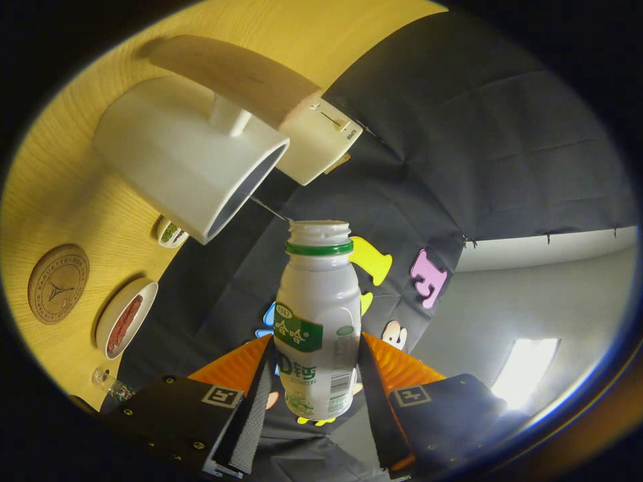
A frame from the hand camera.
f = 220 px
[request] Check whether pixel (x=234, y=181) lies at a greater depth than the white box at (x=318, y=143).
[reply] no
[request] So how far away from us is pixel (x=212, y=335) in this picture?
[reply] approximately 61.5 cm
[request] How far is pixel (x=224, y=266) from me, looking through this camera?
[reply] approximately 66.5 cm
